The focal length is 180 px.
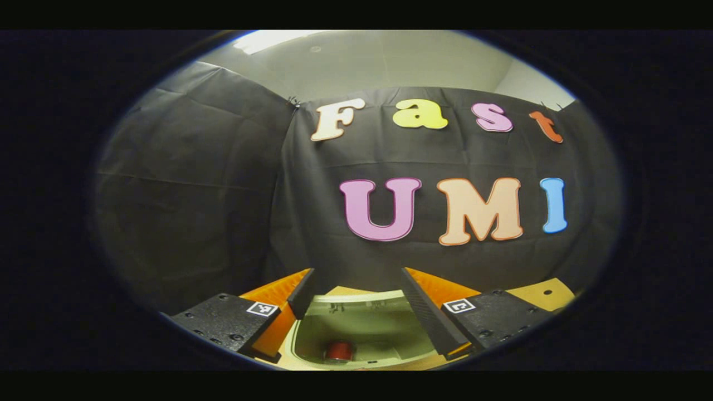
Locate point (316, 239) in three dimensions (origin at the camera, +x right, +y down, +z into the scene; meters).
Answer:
(-0.187, 0.200, 0.796)

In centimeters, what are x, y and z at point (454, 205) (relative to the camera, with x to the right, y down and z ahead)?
(34.2, 1.4, 54.4)

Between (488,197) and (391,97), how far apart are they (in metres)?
0.697

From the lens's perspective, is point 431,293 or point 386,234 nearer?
point 431,293

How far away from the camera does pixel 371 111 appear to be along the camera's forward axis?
2.452ft

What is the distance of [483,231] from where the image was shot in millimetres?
499

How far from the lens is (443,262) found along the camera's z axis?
1.860 ft

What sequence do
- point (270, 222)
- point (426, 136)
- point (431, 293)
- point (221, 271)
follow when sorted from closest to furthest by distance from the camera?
1. point (431, 293)
2. point (221, 271)
3. point (426, 136)
4. point (270, 222)

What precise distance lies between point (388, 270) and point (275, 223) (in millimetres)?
571

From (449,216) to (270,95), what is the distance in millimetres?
1110

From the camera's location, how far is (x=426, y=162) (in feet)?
1.976

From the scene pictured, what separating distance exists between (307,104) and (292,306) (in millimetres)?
1215

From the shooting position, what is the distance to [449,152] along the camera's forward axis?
0.580 m

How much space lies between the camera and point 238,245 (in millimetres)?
554

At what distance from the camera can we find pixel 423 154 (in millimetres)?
614

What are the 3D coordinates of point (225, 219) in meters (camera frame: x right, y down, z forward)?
(-0.473, 0.071, 0.504)

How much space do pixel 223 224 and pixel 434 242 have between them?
0.769 metres

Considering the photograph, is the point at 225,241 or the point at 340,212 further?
the point at 340,212

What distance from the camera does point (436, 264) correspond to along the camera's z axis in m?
0.579

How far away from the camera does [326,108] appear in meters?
0.883

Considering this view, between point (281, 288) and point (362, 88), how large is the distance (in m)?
1.268

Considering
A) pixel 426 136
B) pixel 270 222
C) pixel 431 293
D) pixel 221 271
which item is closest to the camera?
pixel 431 293
